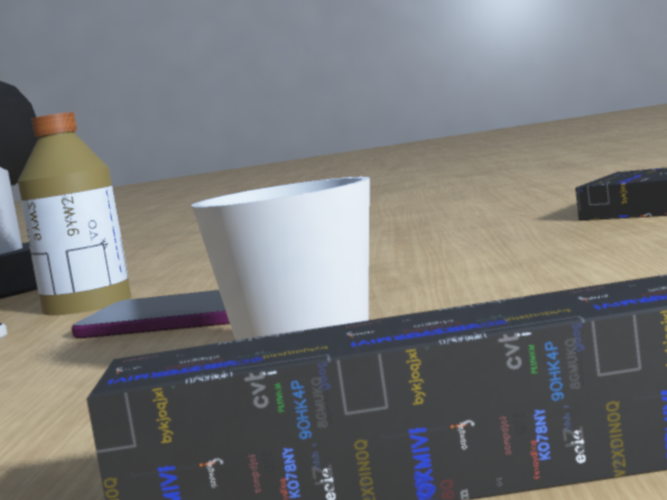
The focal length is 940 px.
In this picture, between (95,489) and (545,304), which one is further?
(95,489)

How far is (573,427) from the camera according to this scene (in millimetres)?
253

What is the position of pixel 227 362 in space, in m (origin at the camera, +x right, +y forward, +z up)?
(-0.029, 0.257, -0.031)

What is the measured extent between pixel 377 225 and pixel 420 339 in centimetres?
64.5

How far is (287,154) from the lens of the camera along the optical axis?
294.0 cm

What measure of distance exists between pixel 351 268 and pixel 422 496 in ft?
0.51

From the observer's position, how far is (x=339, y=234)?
0.39 m

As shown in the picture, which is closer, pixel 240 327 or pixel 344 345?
pixel 344 345

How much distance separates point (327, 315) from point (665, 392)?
16.5 centimetres

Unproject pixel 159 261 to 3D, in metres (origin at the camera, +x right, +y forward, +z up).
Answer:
(-0.162, 0.869, -0.011)

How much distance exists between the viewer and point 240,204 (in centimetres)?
37.7

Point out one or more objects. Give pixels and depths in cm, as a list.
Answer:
- box [645,193]: 70.0 cm
- bottle [71,221]: 64.0 cm
- cup [289,255]: 38.0 cm

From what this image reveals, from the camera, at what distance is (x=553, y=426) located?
253 mm

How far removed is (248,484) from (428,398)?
5.3 centimetres

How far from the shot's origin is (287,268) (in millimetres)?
382

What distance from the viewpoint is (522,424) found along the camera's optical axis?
252 millimetres

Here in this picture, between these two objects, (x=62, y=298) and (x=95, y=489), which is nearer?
(x=95, y=489)

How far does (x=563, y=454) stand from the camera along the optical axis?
0.25m
